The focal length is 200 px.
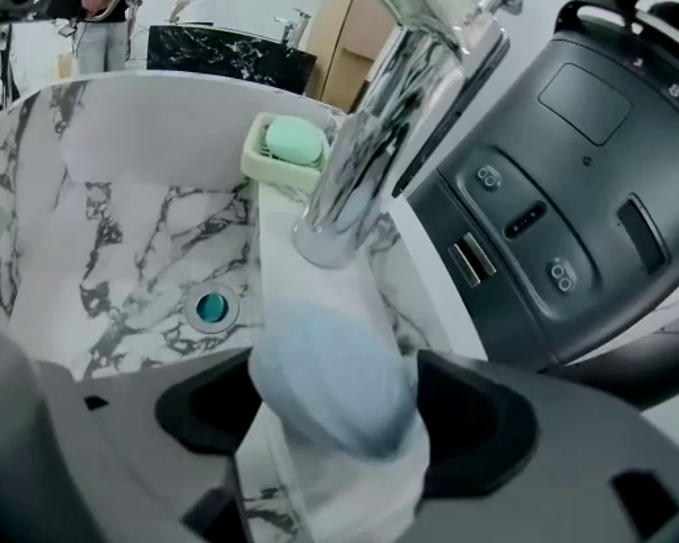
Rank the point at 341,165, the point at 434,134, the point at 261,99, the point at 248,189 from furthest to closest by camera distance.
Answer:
the point at 248,189 > the point at 261,99 > the point at 341,165 > the point at 434,134

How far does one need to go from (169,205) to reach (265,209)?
216 mm

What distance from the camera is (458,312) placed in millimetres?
109

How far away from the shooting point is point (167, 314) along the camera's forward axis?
0.565 feet

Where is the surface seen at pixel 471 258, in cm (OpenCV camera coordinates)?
(27.4, -2.4, 36.6)

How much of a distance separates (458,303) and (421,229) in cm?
5.8

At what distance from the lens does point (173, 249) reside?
0.205 meters

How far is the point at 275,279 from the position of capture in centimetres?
11.4

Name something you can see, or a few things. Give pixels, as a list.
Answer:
- blue bar (330, 374)

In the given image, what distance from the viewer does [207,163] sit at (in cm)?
23.2

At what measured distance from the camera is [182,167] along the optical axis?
8.71 inches

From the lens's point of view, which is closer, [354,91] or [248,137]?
[248,137]

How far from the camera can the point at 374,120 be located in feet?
0.219

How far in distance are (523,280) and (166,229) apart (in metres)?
0.569

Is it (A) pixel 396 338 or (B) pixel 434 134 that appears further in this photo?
(A) pixel 396 338

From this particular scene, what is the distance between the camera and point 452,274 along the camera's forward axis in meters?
0.408

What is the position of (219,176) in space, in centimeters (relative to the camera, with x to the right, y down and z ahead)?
(-18.4, -14.2, 25.7)

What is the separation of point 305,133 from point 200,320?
0.758 ft
